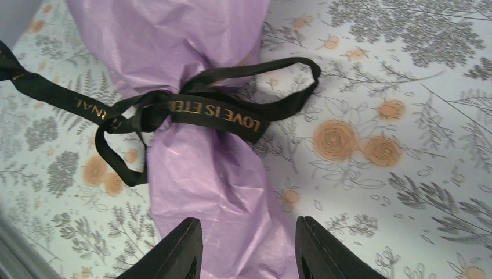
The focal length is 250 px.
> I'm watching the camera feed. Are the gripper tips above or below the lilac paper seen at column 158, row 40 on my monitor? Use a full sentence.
The gripper tips appear below the lilac paper seen at column 158, row 40 in the photo.
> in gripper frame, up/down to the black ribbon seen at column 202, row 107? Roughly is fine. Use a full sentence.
In the wrist view, the vertical jog that puts the tool tip in line with the black ribbon seen at column 202, row 107 is 9 mm up.
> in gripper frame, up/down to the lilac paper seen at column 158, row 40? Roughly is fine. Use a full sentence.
In the wrist view, the vertical jog that puts the tool tip in line with the lilac paper seen at column 158, row 40 is 57 mm up.
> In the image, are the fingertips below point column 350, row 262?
No.
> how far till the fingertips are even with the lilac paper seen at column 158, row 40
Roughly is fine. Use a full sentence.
The axial distance from the jaws to the lilac paper seen at column 158, row 40 is 182 mm.
